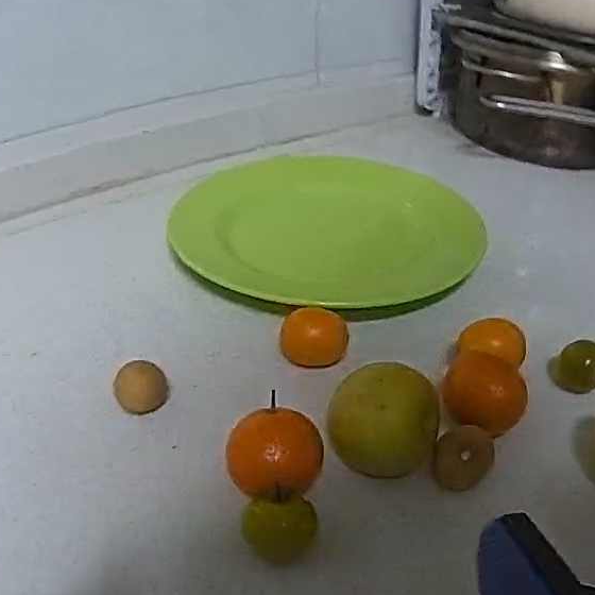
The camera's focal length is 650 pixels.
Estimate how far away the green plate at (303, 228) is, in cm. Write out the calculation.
Physical size ≈ 21.9 cm
Edge pixels: (169, 219), (487, 244)
Size in pixels = √((487 - 169)² + (244 - 219)²) = 319 px
Distance = focal length · physical size / size in pixels = 650 · 21.9 / 319 = 44.6 cm
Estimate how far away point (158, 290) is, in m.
0.418
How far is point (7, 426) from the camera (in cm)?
32.1
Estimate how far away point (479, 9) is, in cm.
57.3
